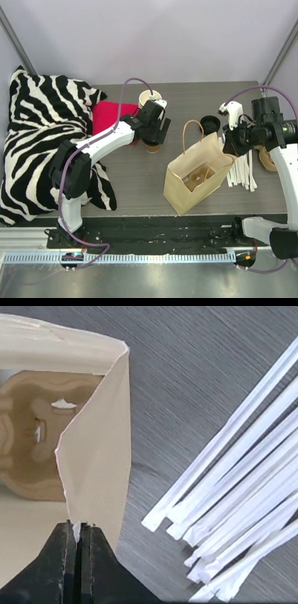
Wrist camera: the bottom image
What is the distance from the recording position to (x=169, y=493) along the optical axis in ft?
1.279

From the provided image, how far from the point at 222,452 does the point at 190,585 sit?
13.0cm

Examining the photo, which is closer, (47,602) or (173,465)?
(47,602)

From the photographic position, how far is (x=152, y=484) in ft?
1.275

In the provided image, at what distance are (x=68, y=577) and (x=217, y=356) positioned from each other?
31.3cm

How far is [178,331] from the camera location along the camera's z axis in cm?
37.0

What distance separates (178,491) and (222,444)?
0.057 meters

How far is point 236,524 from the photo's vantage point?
0.392 metres

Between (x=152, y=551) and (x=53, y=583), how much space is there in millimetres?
321

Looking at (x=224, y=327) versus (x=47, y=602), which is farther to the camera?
(x=224, y=327)

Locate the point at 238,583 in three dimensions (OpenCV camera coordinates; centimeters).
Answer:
(8.3, 12.1, 40.3)

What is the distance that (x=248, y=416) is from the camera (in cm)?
38.3

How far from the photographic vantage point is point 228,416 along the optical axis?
0.384 meters

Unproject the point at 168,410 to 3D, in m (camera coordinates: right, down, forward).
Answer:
(0.016, -0.038, 0.380)

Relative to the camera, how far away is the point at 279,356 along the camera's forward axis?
0.378 metres

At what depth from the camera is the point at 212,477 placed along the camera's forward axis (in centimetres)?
38.8

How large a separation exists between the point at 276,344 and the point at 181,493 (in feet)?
0.488

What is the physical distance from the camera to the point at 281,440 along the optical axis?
38.4 cm

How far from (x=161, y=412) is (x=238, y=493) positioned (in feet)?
0.321

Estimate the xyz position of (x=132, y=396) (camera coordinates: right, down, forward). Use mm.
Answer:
(-15, -51, 375)
